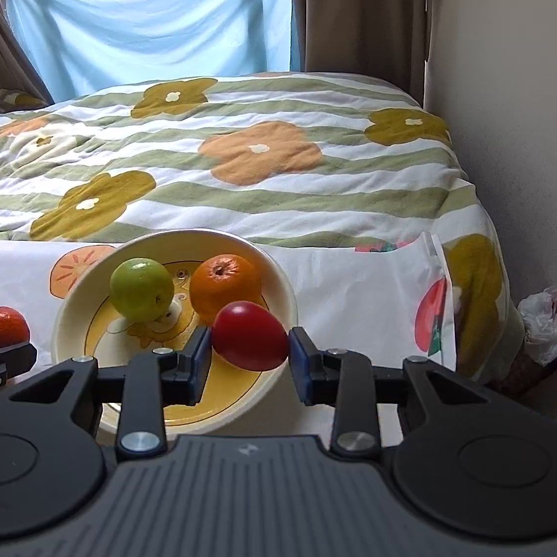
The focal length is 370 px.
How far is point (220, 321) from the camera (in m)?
0.140
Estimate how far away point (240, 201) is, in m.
0.727
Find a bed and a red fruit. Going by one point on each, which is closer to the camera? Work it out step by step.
Bed: pixel (340, 201), depth ~ 69.1 cm
Red fruit: pixel (250, 336), depth ~ 13.5 cm
Comparison: 13.5 < 69.1
Closer to the camera: red fruit
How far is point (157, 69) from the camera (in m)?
1.466
